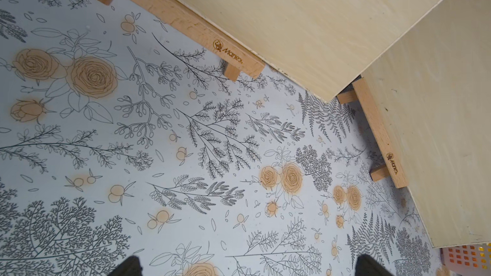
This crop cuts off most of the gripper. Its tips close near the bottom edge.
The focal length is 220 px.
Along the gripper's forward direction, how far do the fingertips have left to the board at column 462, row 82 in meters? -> 0.256 meters
